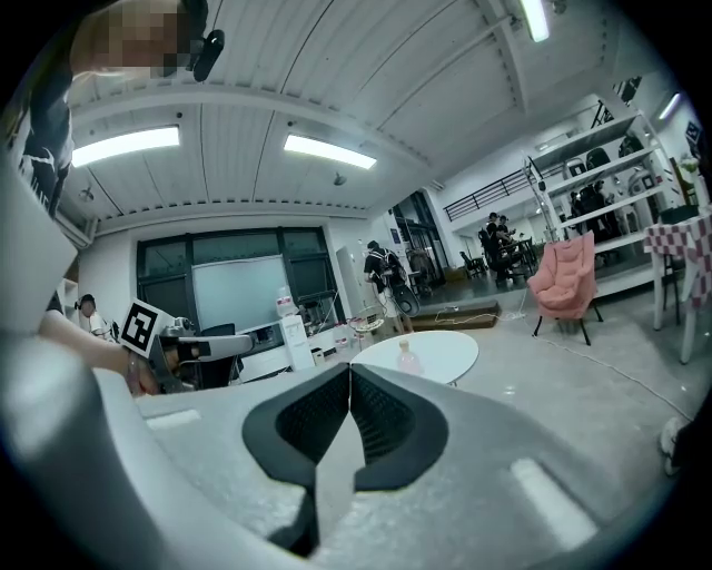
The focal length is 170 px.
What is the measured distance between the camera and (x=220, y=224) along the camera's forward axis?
2.337m

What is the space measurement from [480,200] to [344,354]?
24.028ft

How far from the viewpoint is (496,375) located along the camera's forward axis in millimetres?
1083

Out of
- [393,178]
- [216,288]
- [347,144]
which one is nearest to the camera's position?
[347,144]

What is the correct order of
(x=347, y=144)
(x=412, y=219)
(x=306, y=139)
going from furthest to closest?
(x=412, y=219)
(x=347, y=144)
(x=306, y=139)

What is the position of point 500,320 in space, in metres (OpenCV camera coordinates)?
(2.114, 0.559, 1.929)

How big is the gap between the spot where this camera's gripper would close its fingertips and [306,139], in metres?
1.975

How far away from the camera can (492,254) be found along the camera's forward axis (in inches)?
108.91

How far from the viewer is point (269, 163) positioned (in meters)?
1.841

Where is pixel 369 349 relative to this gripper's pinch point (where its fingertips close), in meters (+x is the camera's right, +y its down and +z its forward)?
(0.091, 0.278, 0.678)

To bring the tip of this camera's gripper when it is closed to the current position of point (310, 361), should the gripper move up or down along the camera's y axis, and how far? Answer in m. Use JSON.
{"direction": "down", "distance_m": 1.164}

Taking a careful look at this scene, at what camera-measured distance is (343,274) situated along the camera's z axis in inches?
127.76

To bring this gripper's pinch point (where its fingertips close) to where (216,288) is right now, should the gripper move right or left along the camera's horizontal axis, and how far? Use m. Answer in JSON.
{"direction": "left", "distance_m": 2.254}

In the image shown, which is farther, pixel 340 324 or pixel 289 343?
pixel 340 324

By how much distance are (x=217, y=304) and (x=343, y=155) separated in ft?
9.415

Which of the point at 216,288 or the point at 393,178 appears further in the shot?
the point at 393,178

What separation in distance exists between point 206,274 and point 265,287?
3.444 feet

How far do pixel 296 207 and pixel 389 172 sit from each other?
187.1cm

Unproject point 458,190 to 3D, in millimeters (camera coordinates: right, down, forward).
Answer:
(4490, -3818, 5928)

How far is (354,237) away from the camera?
377.2cm

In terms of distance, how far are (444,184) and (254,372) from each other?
9036 millimetres

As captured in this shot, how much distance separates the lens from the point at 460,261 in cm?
656.8

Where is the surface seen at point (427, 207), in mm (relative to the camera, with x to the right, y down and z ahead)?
(3297, -3234, 6697)

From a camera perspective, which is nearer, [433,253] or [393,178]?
[393,178]

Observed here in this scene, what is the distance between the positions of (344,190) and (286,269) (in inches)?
74.39

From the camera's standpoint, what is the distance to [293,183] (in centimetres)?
240.2

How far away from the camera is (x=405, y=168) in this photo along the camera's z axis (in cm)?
265.8
